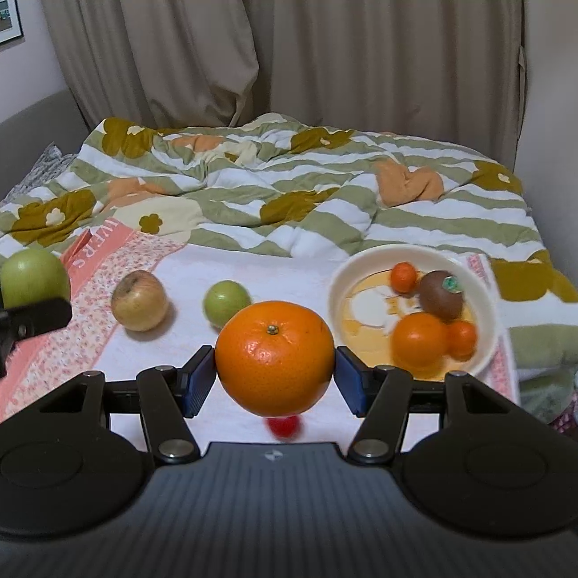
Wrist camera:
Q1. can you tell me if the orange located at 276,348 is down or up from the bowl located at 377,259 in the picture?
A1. down

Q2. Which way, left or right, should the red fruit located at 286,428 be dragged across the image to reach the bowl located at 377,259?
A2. right

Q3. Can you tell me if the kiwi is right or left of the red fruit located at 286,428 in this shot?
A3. right

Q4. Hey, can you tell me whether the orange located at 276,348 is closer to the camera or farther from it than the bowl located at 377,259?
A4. closer

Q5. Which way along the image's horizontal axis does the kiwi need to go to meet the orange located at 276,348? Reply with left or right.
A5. left

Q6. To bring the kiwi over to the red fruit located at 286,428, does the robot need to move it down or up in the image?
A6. down

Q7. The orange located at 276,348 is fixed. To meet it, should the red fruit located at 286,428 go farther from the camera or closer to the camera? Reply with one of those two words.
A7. closer

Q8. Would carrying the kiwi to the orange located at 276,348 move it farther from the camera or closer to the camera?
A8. closer

